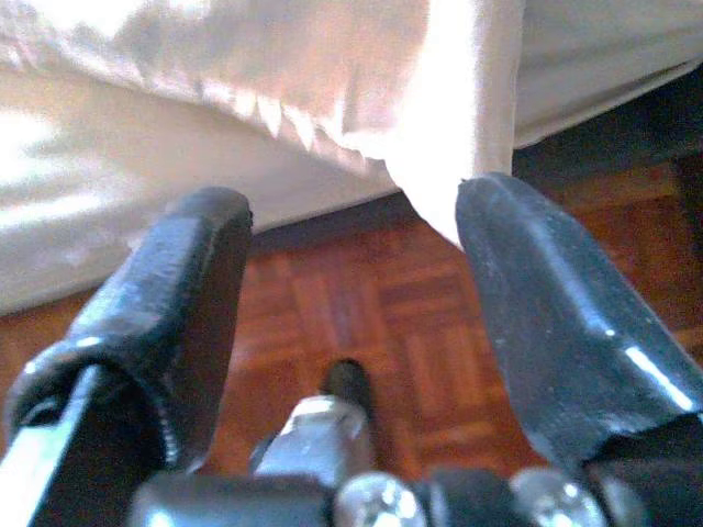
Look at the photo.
How far is the point at (452, 302) from where the picture was taken?
[A] 71 cm
[B] 35 cm
[C] 18 cm
[A]
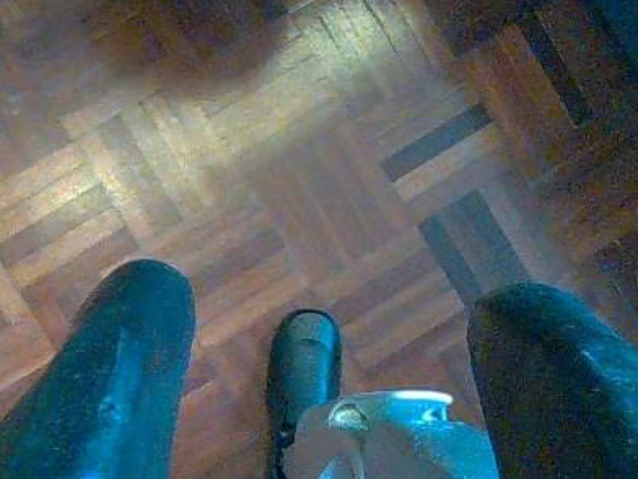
How far is the parquet floor at pixel (7, 193) from where the picture was taken?
[A] 237 cm
[B] 453 cm
[C] 124 cm
[D] 65 cm
[D]
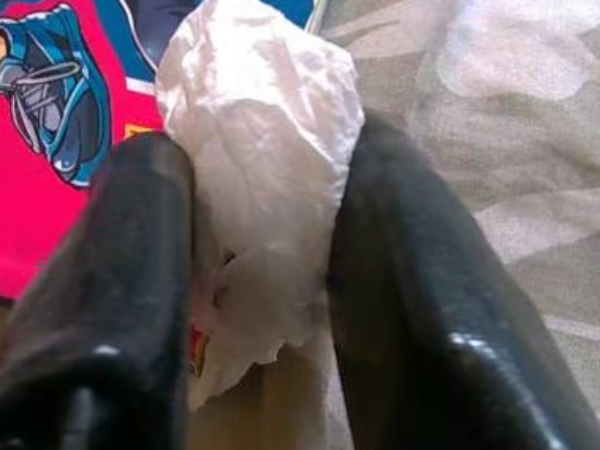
How far is the point at (515, 194) from where the picture was taken?
[A] 11 cm
[B] 5 cm
[C] 24 cm
[A]
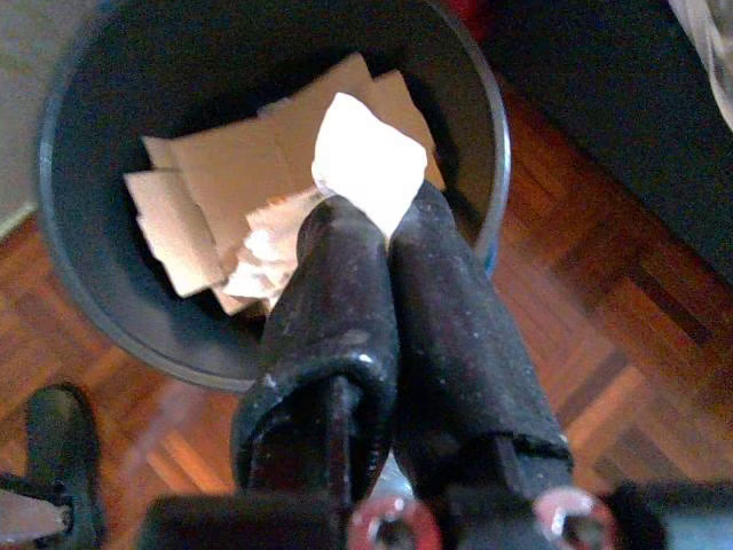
How far is the bin at pixel (68, 264) from where the picture was taken?
[A] 40 cm
[B] 63 cm
[C] 26 cm
[C]
